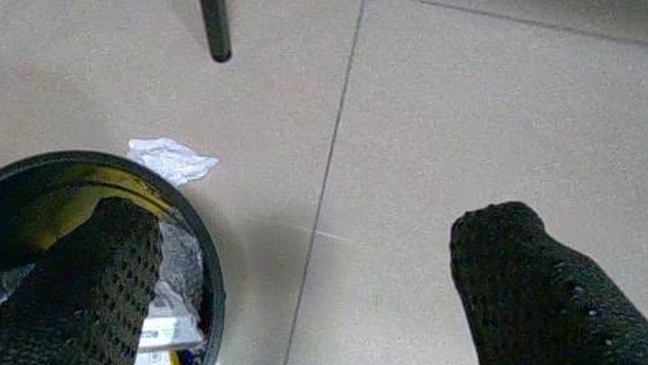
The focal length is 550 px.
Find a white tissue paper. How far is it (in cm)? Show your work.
Position in the image: (164, 156)
Opposite edges: (129, 144), (203, 175)
Size in pixels = √((203 - 129)² + (175 - 144)²) = 80 px
True size ≈ 10.7 cm
Distance from the camera = focal length · true size / size in pixels = 550 · 10.7 / 80 = 73.6 cm
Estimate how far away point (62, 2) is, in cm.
78.0
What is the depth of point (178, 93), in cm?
73.7
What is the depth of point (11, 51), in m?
0.759
